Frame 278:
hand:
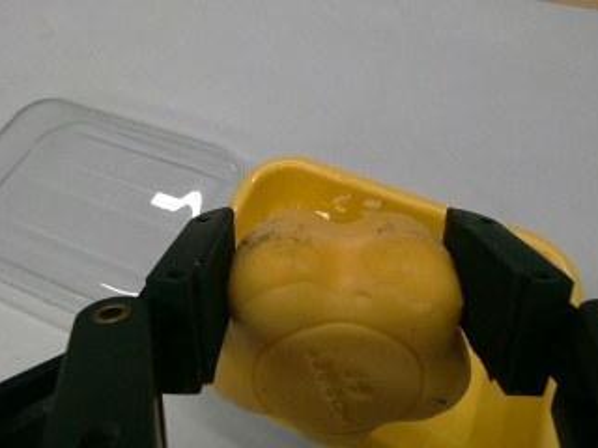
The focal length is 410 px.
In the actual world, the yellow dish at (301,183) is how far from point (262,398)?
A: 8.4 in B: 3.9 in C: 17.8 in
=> B: 3.9 in
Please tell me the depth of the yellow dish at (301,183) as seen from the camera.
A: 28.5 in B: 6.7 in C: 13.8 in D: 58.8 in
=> B: 6.7 in
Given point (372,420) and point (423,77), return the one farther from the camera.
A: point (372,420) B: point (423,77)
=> B: point (423,77)
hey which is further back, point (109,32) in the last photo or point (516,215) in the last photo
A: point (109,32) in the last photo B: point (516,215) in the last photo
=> A: point (109,32) in the last photo
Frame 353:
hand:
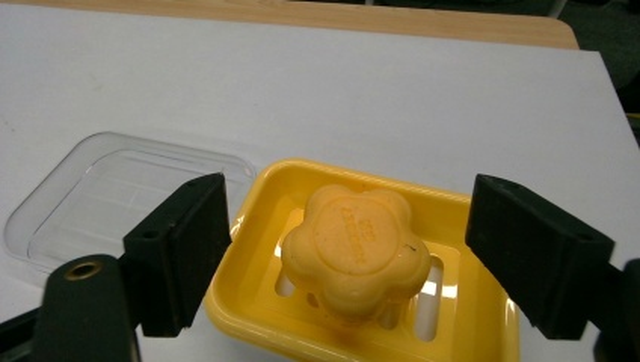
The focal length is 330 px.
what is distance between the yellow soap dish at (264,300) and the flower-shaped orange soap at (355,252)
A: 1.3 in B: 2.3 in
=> B: 2.3 in
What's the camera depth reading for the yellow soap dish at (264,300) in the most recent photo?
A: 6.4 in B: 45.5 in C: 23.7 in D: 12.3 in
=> A: 6.4 in
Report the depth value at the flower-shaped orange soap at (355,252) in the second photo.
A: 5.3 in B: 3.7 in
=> A: 5.3 in
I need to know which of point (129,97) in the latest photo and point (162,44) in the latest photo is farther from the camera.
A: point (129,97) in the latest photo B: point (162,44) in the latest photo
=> B: point (162,44) in the latest photo
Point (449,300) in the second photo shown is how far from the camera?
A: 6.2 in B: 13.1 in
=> A: 6.2 in
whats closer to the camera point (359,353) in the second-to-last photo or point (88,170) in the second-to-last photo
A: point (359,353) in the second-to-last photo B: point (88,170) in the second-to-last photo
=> A: point (359,353) in the second-to-last photo
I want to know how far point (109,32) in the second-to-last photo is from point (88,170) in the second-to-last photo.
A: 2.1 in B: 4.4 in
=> B: 4.4 in
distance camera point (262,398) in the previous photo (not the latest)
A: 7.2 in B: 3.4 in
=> B: 3.4 in
